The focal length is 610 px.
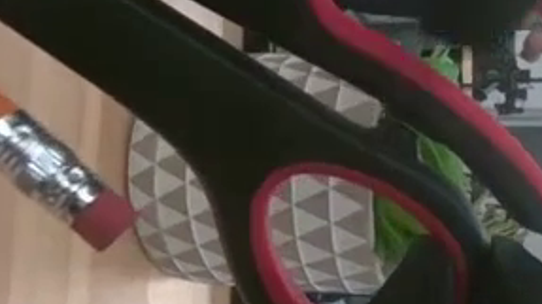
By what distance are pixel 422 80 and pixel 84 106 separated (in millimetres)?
232

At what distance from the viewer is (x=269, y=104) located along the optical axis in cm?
9.0

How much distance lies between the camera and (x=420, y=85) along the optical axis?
0.286ft

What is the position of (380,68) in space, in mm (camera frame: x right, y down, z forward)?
(16, -12, 87)

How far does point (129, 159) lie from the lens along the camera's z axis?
325mm

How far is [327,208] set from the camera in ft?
0.930

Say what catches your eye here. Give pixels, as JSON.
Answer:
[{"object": "red-handled scissors", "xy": [457, 102]}]

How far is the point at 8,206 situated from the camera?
10.13 inches

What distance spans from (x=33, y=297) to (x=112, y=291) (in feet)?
0.167

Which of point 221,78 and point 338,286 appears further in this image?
point 338,286

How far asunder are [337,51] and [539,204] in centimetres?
3.8

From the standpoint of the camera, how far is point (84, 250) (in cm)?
29.7

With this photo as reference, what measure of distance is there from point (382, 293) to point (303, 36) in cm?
3.8

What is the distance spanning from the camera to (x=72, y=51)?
9.4 centimetres

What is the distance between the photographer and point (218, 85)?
9.0 centimetres

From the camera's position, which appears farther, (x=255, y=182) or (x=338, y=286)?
(x=338, y=286)

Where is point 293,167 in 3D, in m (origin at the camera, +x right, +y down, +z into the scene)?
(0.004, 0.002, 0.092)

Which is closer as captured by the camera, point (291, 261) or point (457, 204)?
point (457, 204)
